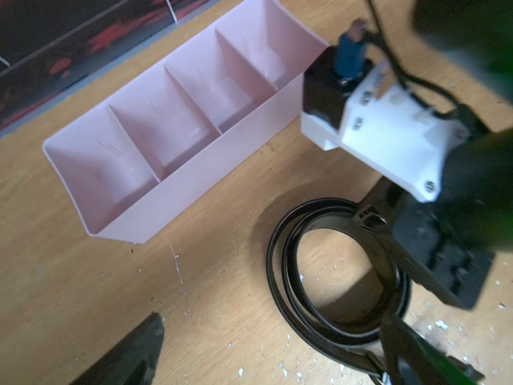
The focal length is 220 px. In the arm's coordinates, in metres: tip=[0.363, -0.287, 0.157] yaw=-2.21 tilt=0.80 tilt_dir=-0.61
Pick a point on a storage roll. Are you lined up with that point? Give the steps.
Storage roll: pixel (291, 288)
Spot straight below the gripper: (267, 293)
Gap right in the image: about 0.025 m
Gap up in the image: about 0.006 m
Image right, in the arm's axes = (cos(yaw), sin(yaw)) = (cos(-2.21), sin(-2.21)) = (-0.597, -0.803)
Image up, in the arm's axes = (-sin(yaw), cos(yaw)) = (0.803, -0.597)
Move = gap right * image right + gap up * image up = 0.025 * (-0.597, -0.803) + 0.006 * (0.803, -0.597) = (-0.010, -0.024) m
Target = tip + move = (0.363, -0.287) + (-0.010, -0.024) = (0.353, -0.311) m
Length of the move = sqrt((-0.010)^2 + (-0.024)^2) = 0.026 m
Lined up (within 0.02 m)? 0.026 >= 0.02, so no
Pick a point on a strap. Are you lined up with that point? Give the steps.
Strap: pixel (303, 318)
Spot straight below the gripper: (267, 293)
Gap right in the image: about 0.035 m
Gap up in the image: about -0.018 m
Image right, in the arm's axes = (cos(yaw), sin(yaw)) = (cos(-2.21), sin(-2.21)) = (-0.597, -0.803)
Image up, in the arm's axes = (-sin(yaw), cos(yaw)) = (0.803, -0.597)
Move = gap right * image right + gap up * image up = 0.035 * (-0.597, -0.803) + (-0.018) * (0.803, -0.597) = (-0.035, -0.017) m
Target = tip + move = (0.363, -0.287) + (-0.035, -0.017) = (0.328, -0.304) m
Length of the move = sqrt((-0.035)^2 + (-0.017)^2) = 0.039 m
Lined up (within 0.02 m)? 0.039 >= 0.02, so no
